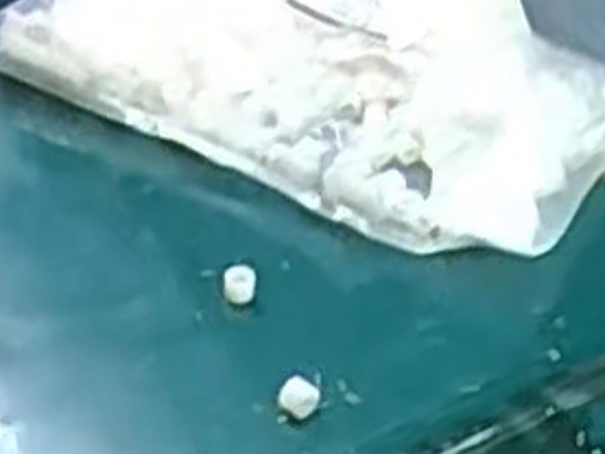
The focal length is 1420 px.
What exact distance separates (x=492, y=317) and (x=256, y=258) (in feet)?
0.26

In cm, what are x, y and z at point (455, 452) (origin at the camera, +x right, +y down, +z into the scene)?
(4.3, 6.3, 39.8)

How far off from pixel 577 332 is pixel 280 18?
0.590 feet

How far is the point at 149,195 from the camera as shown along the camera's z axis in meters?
0.50

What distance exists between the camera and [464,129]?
50.4 centimetres

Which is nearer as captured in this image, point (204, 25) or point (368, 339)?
point (368, 339)

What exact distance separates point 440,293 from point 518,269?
0.03 metres

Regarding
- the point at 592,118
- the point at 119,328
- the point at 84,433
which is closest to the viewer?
the point at 84,433

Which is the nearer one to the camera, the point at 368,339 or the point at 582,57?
the point at 368,339

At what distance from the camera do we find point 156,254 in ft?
1.56

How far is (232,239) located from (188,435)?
9.9cm

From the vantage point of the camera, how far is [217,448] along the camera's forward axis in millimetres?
395

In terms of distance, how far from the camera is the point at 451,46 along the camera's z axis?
0.54m

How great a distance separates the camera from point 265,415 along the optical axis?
0.41 metres

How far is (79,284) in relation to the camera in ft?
1.48

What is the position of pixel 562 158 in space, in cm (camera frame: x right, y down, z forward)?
(9.2, -2.4, 50.5)

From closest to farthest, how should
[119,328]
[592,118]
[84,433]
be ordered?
1. [84,433]
2. [119,328]
3. [592,118]

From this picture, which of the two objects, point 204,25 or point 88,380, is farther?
point 204,25

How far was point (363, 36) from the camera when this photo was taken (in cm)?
54.3

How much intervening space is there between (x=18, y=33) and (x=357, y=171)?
0.15m

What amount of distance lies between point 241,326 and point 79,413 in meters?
0.06

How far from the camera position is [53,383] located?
417mm

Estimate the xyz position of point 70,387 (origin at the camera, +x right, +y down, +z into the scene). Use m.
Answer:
(-0.068, 0.047, 0.417)
